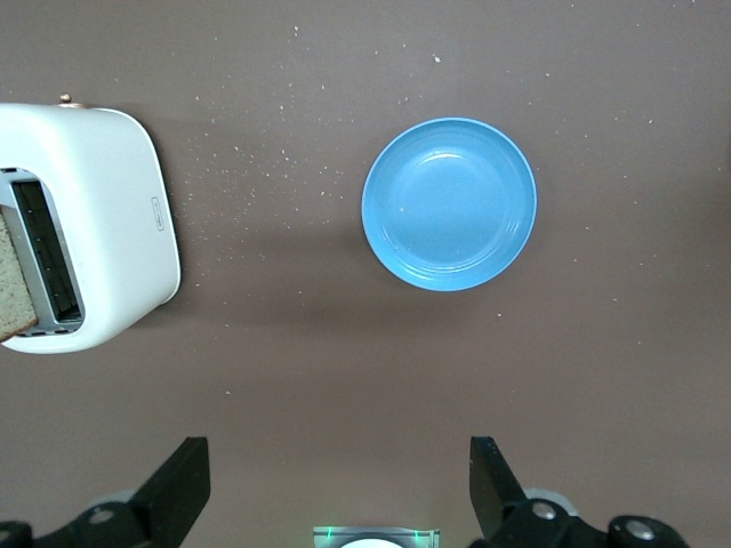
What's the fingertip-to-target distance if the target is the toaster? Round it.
Approximately 34 centimetres.

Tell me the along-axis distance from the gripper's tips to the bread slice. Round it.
About 22 centimetres along the axis.

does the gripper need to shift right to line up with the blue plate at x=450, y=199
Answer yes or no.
Yes

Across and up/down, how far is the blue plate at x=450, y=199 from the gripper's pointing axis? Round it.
Move the gripper 10 centimetres right and 12 centimetres up.

